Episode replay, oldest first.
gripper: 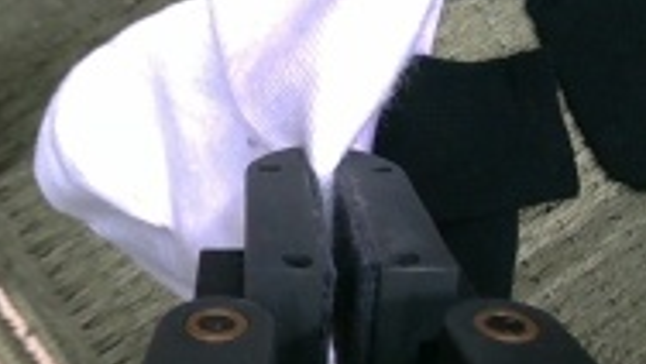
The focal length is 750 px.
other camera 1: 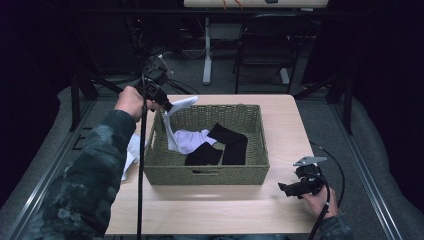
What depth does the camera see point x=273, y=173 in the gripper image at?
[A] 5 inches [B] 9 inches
[A]
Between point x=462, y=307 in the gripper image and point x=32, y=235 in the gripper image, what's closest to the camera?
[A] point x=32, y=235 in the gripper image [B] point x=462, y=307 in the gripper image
[B]
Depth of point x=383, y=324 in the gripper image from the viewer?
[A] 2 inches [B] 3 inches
[B]
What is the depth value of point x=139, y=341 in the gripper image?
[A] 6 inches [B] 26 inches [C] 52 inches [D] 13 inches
[D]
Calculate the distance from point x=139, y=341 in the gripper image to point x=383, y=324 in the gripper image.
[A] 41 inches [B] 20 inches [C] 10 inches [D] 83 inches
[C]
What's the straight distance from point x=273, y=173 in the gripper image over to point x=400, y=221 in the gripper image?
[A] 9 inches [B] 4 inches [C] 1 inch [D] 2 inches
[C]
